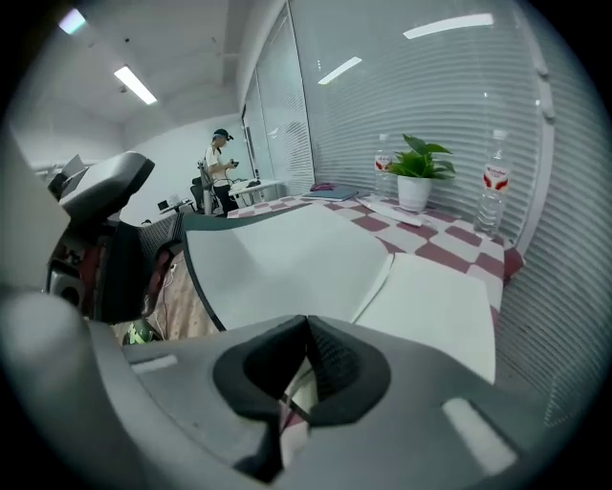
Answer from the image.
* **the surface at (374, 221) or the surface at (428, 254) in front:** The surface at (428, 254).
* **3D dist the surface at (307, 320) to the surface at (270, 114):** 1.96m.
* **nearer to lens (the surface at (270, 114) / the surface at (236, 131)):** The surface at (270, 114).
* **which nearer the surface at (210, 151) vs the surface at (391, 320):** The surface at (391, 320).
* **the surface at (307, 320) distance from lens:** 0.10m.
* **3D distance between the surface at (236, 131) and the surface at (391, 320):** 4.14m.
